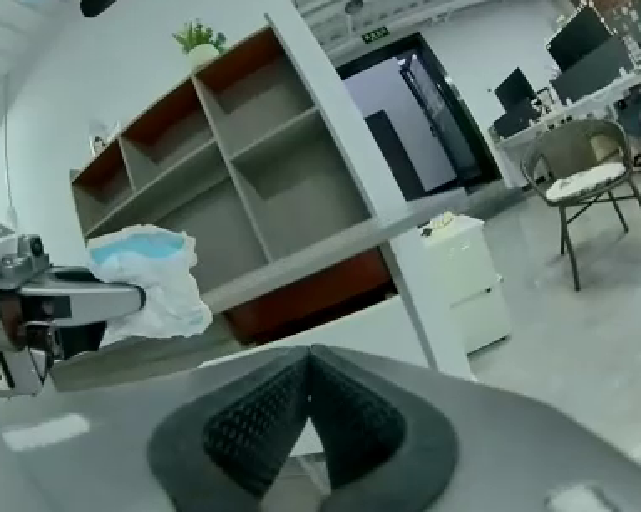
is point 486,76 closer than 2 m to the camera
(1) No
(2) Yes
(1) No
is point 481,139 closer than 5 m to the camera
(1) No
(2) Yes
(2) Yes
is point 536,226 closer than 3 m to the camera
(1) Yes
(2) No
(1) Yes
